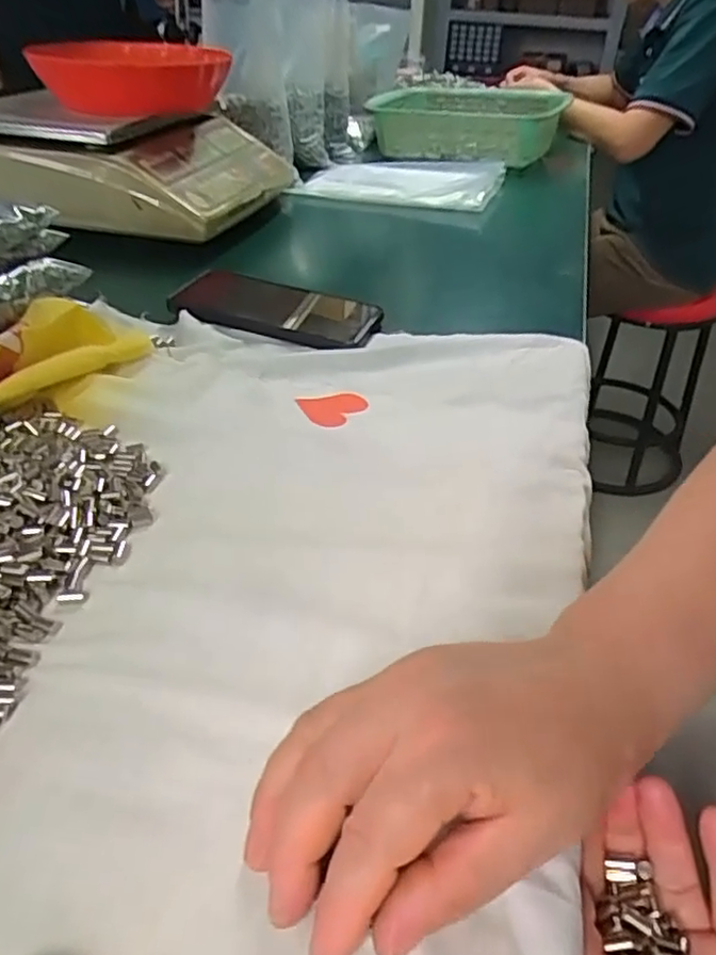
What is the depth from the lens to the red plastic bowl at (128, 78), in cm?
72.2
